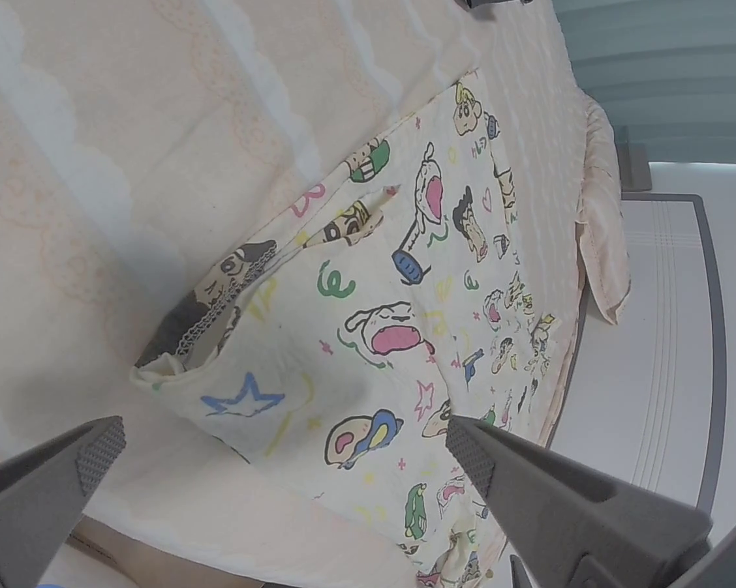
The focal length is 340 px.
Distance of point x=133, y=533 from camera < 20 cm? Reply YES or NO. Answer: YES
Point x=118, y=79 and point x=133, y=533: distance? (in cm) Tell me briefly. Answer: Best guess: 16.9 cm.
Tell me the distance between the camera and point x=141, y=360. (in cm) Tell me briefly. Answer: About 9.1 cm.
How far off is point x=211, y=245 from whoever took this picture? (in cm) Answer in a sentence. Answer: I'd estimate 10.5 cm.
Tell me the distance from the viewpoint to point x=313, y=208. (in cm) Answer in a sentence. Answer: It's roughly 13.7 cm from the lens.
